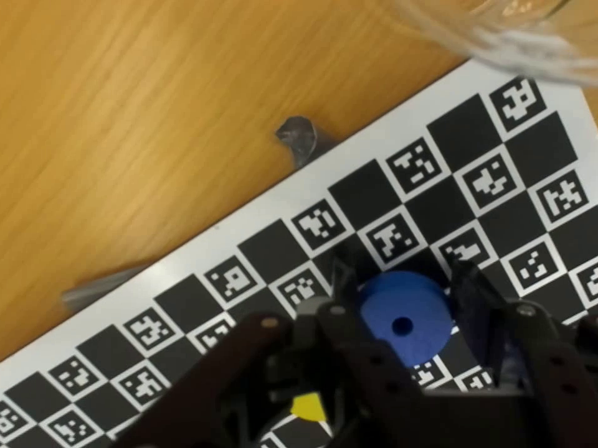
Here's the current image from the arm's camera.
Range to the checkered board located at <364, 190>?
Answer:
~6.5 in
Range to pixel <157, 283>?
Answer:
~7.1 in
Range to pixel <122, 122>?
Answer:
~6.8 in
